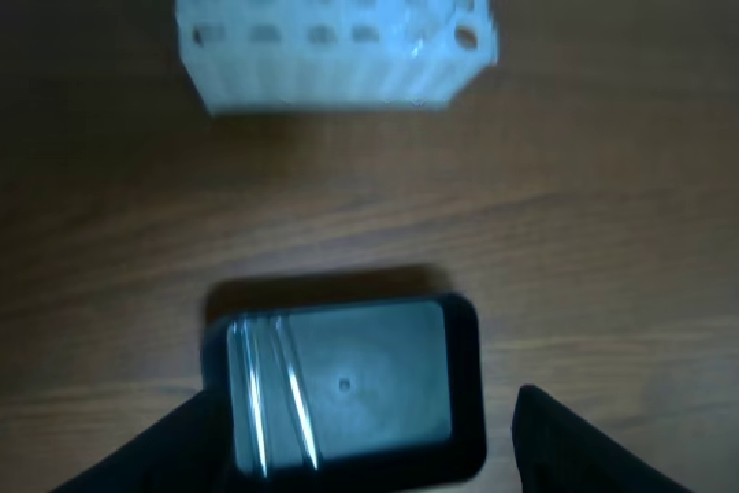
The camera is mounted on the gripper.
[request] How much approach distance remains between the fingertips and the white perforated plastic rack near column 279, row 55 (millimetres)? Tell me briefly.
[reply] Close to 205 mm.
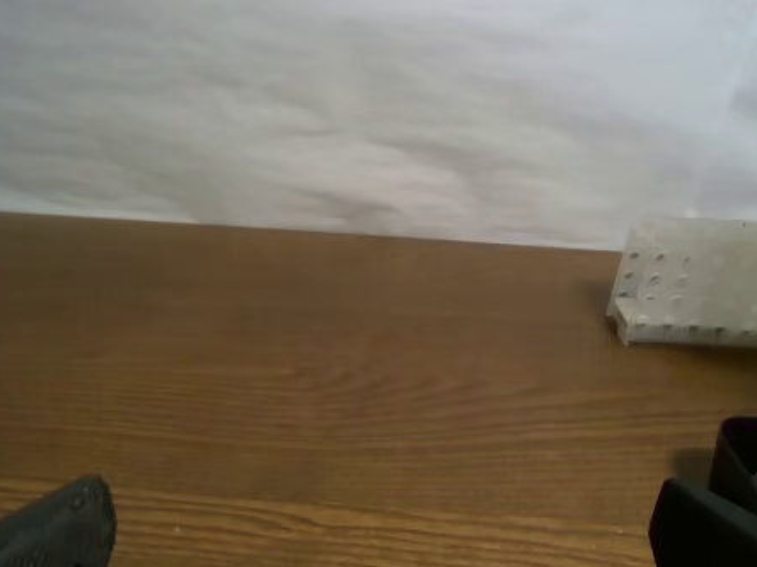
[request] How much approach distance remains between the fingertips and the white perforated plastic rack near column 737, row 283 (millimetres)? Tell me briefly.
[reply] Close to 346 mm.
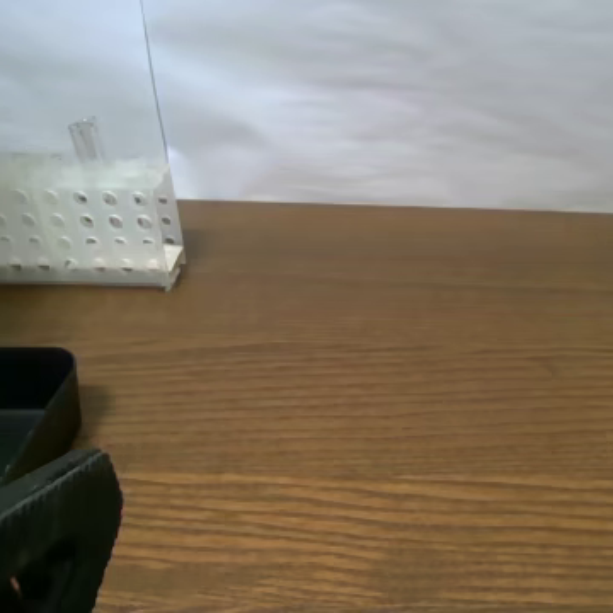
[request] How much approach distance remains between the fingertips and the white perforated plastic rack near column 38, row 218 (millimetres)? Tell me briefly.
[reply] Close to 336 mm.
